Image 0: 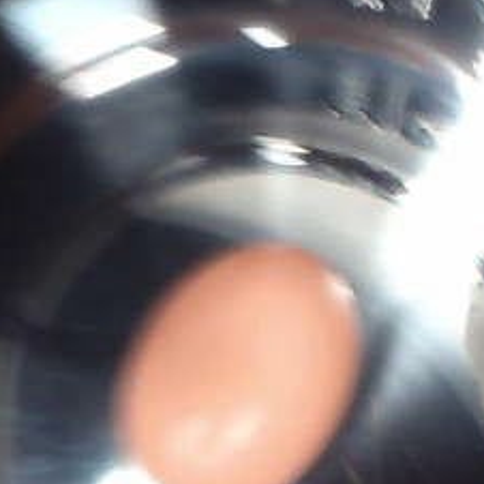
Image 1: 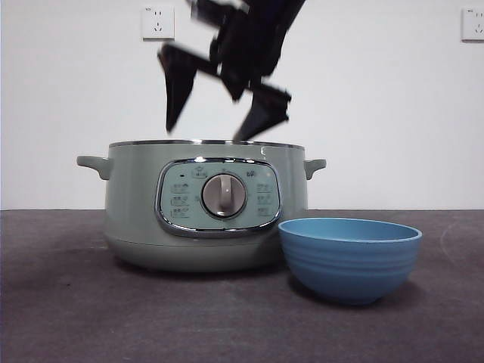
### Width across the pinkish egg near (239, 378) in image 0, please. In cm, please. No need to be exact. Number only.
5

